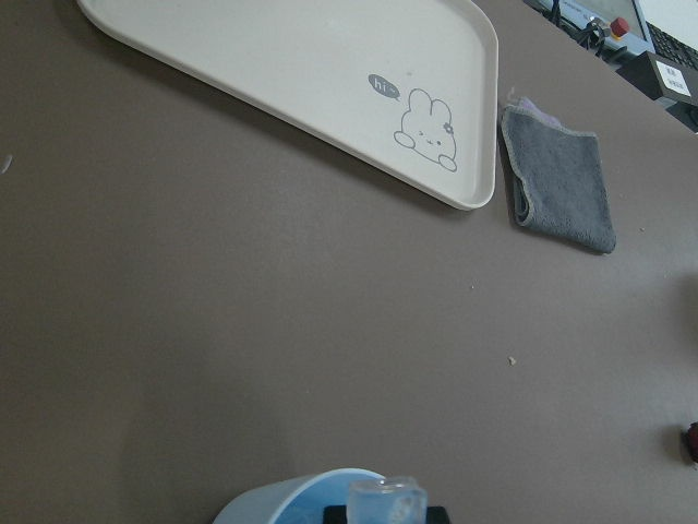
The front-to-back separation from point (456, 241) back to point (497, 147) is 6.2 centimeters.
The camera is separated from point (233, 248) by 27.9 centimeters.
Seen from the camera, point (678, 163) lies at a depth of 61.1 centimeters.
